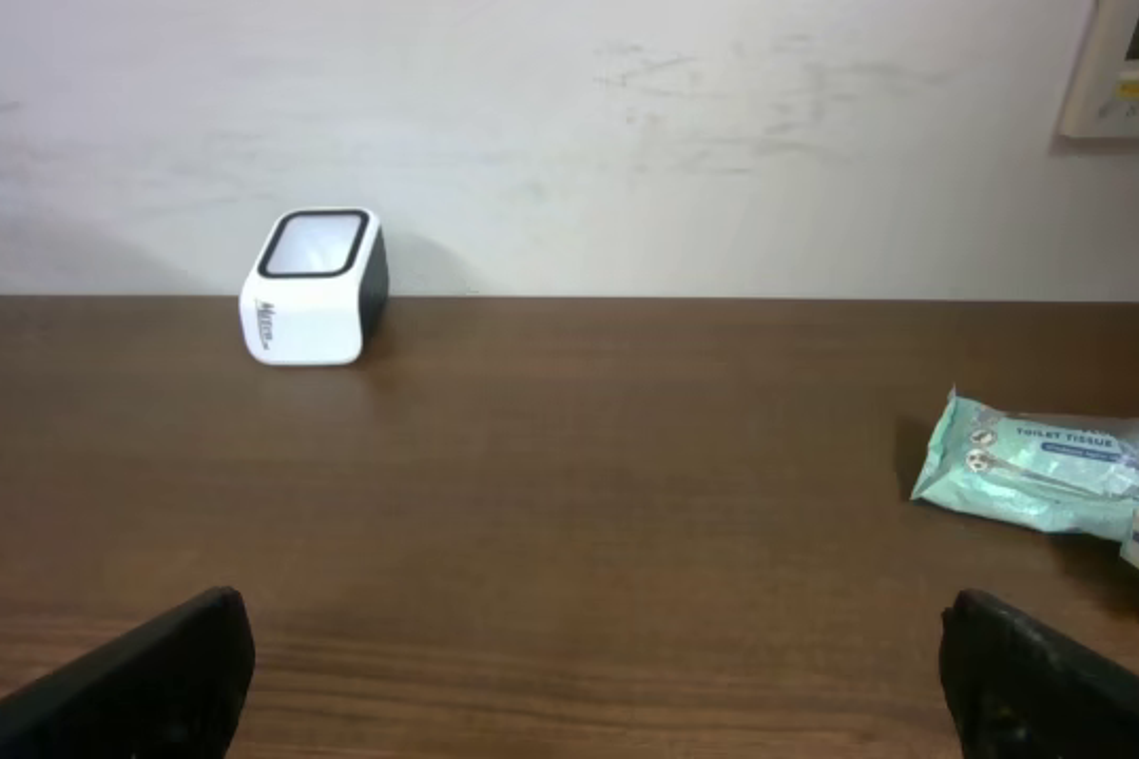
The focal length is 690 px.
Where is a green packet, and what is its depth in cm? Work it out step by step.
Location: (1045, 473)
Edges: (1039, 528), (1054, 416)
Span in pixels = √((1054 − 1039)² + (528 − 416)²) = 113 px
Real span ≈ 5.9 cm
Distance from the camera = focal length × real span / span in pixels = 690 × 5.9 / 113 = 36.0 cm
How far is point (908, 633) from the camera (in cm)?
29.9
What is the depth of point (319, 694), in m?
0.28
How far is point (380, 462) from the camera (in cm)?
41.7
